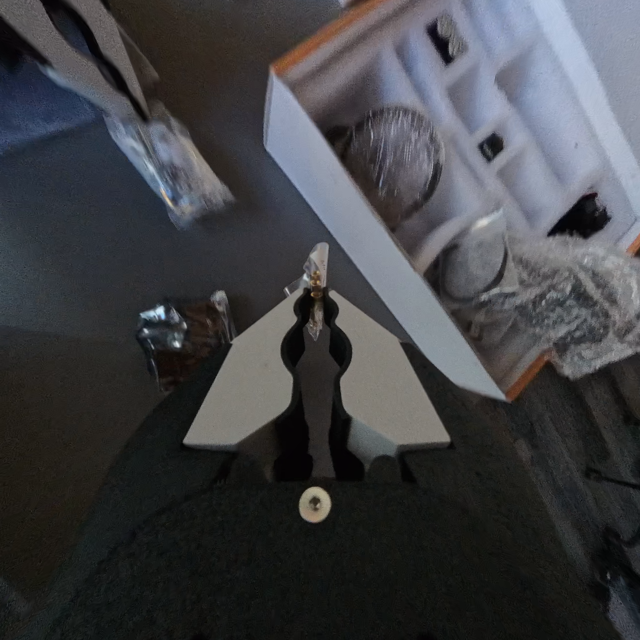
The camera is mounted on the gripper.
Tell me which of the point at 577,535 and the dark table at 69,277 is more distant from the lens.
the point at 577,535
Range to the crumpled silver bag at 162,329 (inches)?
8.8 inches
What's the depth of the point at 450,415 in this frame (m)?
0.070 metres
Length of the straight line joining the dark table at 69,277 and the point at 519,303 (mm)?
386 millimetres
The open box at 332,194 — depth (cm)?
23.8 centimetres
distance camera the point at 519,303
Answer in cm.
22.8 centimetres
